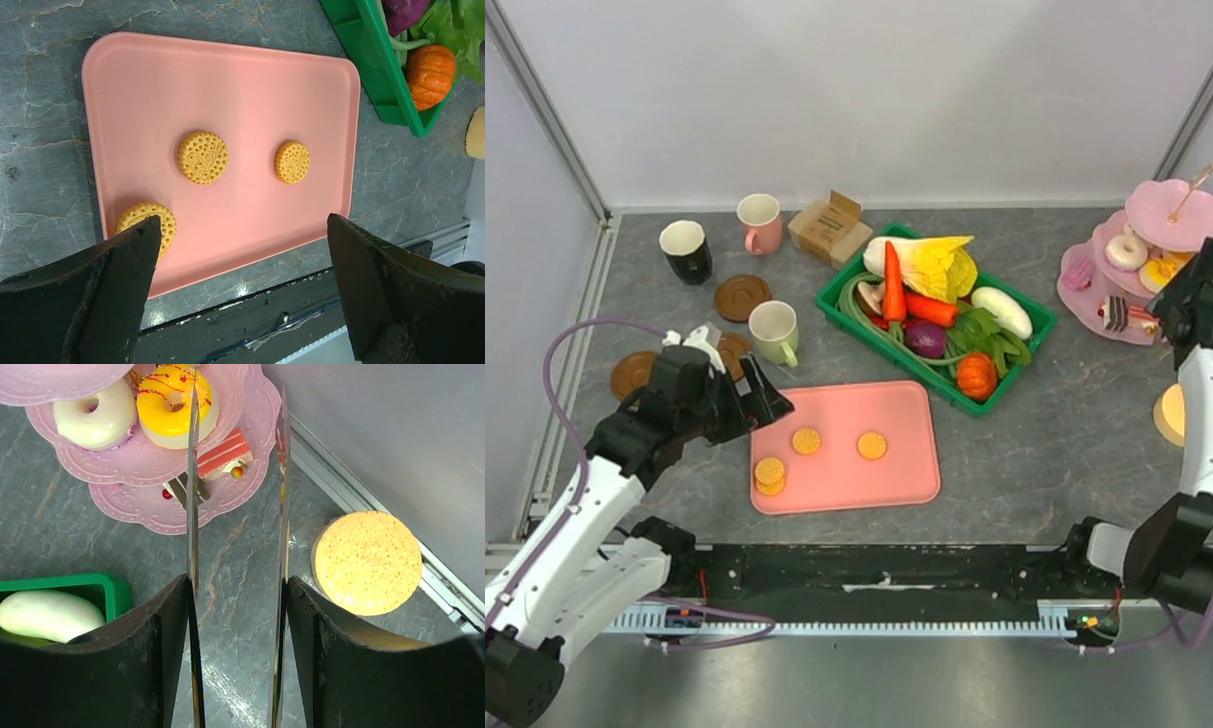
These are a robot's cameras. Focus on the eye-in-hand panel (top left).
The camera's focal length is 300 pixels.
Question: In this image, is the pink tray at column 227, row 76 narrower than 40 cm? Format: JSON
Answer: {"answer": true}

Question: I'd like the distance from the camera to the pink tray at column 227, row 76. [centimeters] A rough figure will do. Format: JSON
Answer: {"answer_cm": 28}

